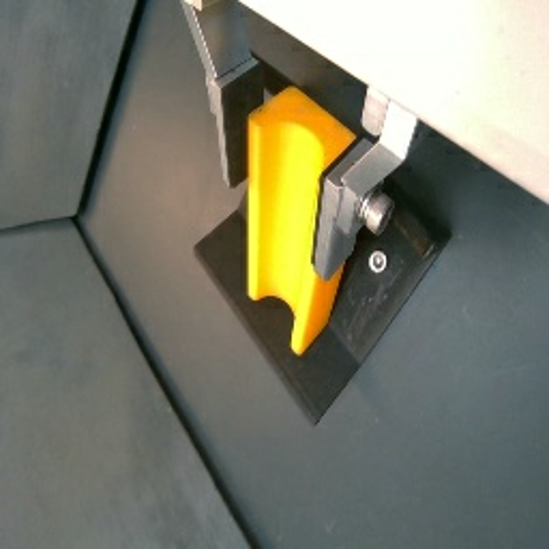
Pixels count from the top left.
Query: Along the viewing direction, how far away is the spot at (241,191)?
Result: About 25.3 cm.
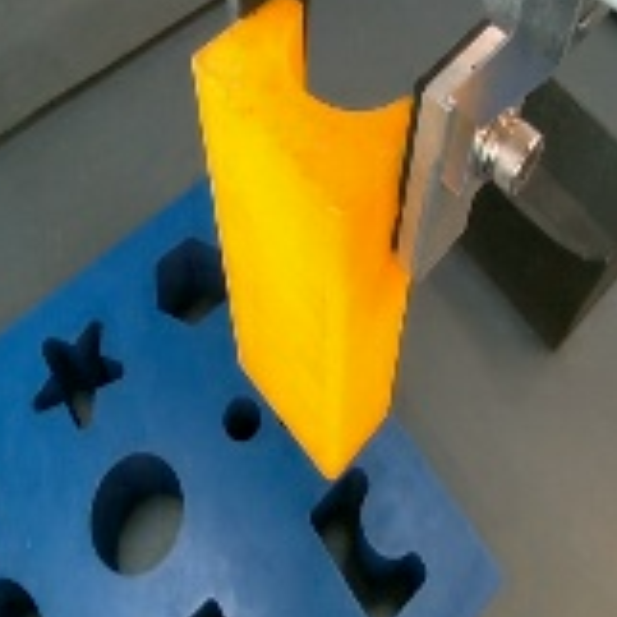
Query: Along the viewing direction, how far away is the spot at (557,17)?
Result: About 9.5 cm.
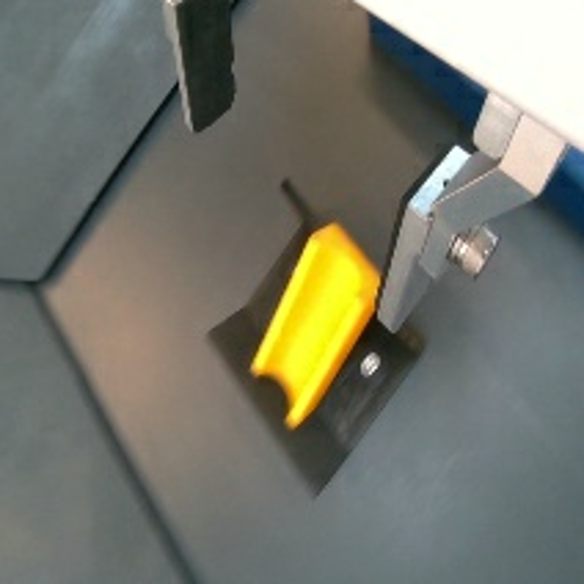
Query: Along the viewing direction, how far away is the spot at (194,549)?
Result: About 34.8 cm.
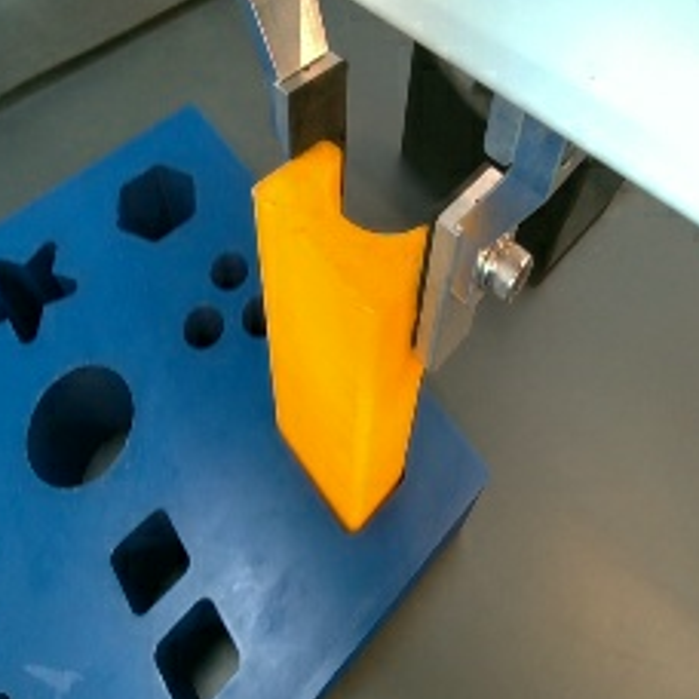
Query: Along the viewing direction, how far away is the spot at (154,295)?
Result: About 22.4 cm.
